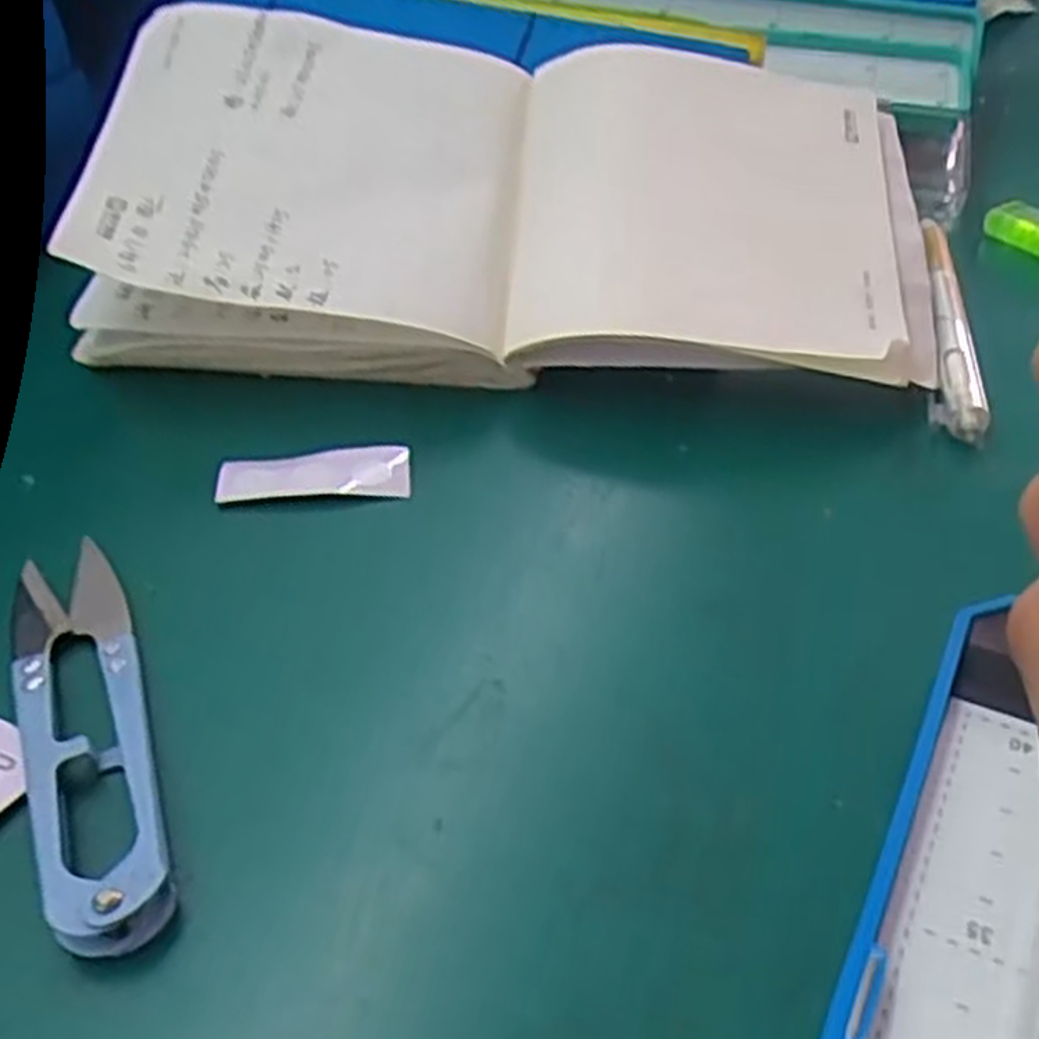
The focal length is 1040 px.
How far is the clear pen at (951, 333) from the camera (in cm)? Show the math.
Edges: (942, 227), (953, 437)
Physical size across the view ≈ 6.7 cm
Apparent size = √((953 − 942)² + (437 − 227)²) = 210 px
Distance = focal length × physical size ÷ apparent size = 1040 × 6.7 ÷ 210 = 33.2 cm
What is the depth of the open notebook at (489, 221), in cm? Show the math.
Edges: (65, 204), (925, 249)
Physical size across the view ≈ 26.4 cm
Apparent size = √((925 − 65)² + (249 − 204)²) = 861 px
Distance = focal length × physical size ÷ apparent size = 1040 × 26.4 ÷ 861 = 31.9 cm
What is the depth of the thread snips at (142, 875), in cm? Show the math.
Edges: (84, 537), (148, 944)
Physical size across the view ≈ 7.9 cm
Apparent size = √((148 − 84)² + (944 − 537)²) = 412 px
Distance = focal length × physical size ÷ apparent size = 1040 × 7.9 ÷ 412 = 19.9 cm
